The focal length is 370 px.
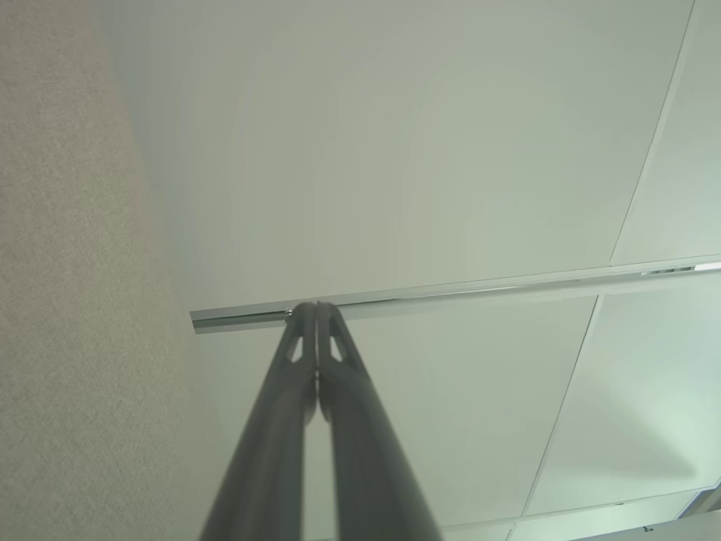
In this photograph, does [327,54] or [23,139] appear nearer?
[23,139]

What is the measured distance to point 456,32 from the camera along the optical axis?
50.0cm

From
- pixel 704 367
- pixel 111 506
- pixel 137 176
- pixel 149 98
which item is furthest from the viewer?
pixel 704 367

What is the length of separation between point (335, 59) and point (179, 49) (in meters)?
0.206

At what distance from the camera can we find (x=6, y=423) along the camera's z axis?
0.151 meters

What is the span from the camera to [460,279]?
0.659 m

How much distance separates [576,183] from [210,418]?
646mm

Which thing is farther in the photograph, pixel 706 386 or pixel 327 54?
pixel 706 386

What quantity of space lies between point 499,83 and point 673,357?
0.717 meters

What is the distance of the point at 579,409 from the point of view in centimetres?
87.4

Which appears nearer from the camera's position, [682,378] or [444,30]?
[444,30]

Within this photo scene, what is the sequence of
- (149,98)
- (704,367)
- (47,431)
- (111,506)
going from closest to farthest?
(47,431)
(111,506)
(149,98)
(704,367)

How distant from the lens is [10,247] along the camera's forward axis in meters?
0.169

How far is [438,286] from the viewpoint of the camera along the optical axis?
661 millimetres

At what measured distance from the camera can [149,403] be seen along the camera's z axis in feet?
0.941

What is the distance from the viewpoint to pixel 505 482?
0.958 meters

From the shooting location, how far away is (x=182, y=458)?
33.7cm

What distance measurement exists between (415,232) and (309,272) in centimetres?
18.8

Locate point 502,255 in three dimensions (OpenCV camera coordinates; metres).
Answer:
(0.238, -0.024, 0.649)

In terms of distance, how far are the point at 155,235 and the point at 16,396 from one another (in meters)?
0.227

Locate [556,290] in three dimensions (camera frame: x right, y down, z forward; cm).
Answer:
(35.8, 3.8, 70.6)

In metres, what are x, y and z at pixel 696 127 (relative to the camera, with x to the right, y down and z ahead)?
(0.522, -0.223, 0.608)

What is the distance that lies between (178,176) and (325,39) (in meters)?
0.277
